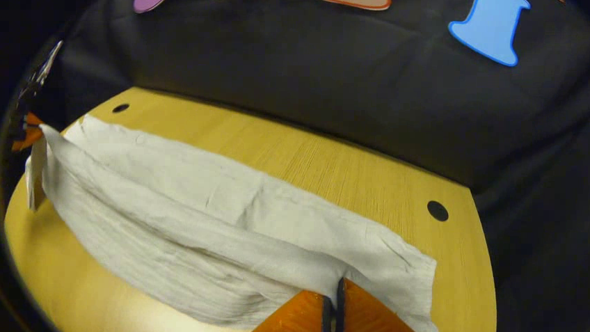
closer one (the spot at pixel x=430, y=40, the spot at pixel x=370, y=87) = spot at pixel x=430, y=40
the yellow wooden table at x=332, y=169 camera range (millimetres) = 393
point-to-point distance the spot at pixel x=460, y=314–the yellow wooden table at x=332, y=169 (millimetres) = 361
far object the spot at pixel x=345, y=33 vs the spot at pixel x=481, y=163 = spot at pixel x=481, y=163
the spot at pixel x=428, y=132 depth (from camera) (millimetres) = 366
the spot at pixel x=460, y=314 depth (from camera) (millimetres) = 188
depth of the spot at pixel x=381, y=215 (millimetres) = 328
